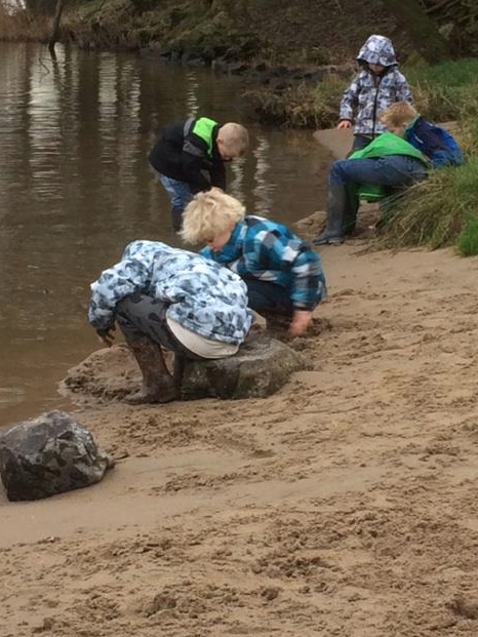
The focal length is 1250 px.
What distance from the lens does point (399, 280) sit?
8.70 metres

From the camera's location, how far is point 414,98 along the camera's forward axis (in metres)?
17.0

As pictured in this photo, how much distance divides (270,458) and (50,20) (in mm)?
38406

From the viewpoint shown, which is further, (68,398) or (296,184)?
(296,184)

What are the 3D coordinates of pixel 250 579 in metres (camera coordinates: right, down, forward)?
(0.04, 0.82, 3.94)

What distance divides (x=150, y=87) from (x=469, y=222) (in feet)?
59.4

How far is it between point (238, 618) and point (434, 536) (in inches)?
30.8

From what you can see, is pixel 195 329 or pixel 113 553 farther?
pixel 195 329

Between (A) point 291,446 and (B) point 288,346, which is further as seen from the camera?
(B) point 288,346

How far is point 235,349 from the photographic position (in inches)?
255

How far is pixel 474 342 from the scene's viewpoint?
6452mm

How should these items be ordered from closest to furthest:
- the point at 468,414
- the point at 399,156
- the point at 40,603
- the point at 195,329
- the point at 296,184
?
the point at 40,603 < the point at 468,414 < the point at 195,329 < the point at 399,156 < the point at 296,184

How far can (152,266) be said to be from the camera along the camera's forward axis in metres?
6.43

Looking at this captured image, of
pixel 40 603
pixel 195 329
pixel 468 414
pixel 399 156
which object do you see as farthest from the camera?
pixel 399 156

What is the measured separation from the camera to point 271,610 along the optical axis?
3705 millimetres

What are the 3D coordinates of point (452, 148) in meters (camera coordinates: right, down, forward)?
(1.78, -1.42, 10.38)

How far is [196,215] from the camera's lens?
6.63m

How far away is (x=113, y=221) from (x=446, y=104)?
6042 mm

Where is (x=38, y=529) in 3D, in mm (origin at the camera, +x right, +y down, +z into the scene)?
(-769, 811, 4778)

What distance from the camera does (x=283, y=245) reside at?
6926 mm

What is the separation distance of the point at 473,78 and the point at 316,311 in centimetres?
1060

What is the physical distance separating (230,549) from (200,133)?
5.70 m

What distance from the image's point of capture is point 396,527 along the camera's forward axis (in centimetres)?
419
